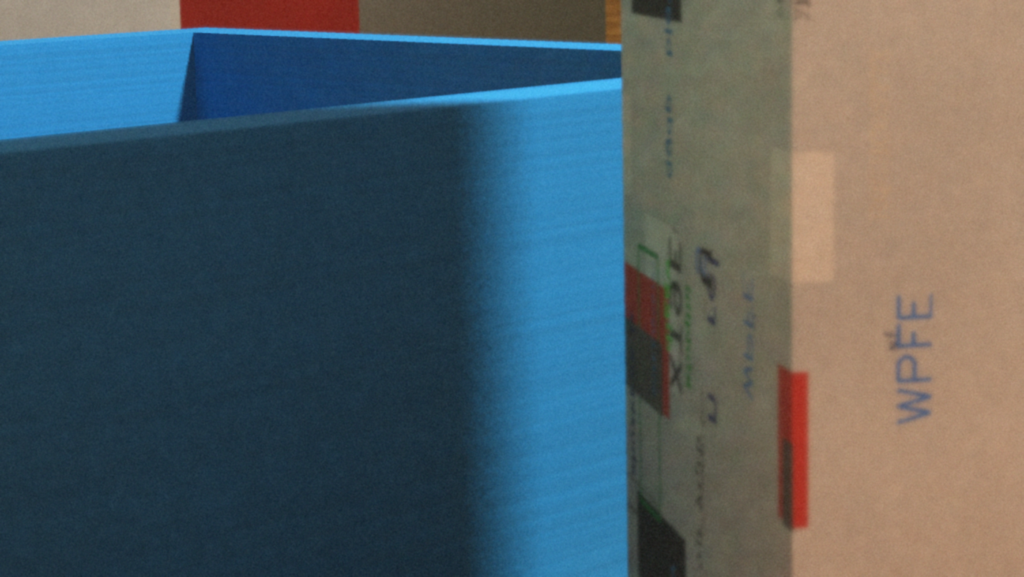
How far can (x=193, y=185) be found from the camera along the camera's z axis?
28.5cm

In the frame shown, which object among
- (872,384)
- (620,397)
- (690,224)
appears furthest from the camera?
(620,397)

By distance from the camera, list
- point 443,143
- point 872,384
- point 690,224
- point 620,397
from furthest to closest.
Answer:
point 620,397
point 443,143
point 690,224
point 872,384

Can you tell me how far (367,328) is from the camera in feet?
1.01

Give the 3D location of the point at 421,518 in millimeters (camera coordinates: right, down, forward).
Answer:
(-12, 31, 318)

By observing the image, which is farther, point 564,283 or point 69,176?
point 564,283

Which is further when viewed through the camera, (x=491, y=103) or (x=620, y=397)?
(x=620, y=397)

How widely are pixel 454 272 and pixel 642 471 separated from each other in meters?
0.04

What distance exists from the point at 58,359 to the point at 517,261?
0.08 meters

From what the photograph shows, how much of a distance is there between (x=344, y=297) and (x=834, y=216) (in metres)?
0.10

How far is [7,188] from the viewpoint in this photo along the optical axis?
0.875 ft

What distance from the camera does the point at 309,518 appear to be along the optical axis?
30.4 cm

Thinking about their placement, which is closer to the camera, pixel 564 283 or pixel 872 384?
pixel 872 384

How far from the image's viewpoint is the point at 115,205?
27.7 centimetres

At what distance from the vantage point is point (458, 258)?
0.32m

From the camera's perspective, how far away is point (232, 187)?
28.9cm

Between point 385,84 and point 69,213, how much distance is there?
200mm

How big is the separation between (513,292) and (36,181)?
81 millimetres

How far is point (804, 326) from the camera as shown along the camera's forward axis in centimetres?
22.3

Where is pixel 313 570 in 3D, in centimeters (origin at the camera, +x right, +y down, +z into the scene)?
(-2.6, 3.7, 30.5)

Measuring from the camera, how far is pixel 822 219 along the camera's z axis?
0.727ft

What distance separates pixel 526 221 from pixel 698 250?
72mm

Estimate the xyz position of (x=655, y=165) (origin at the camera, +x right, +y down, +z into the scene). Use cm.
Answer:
(1.7, -1.5, 27.5)
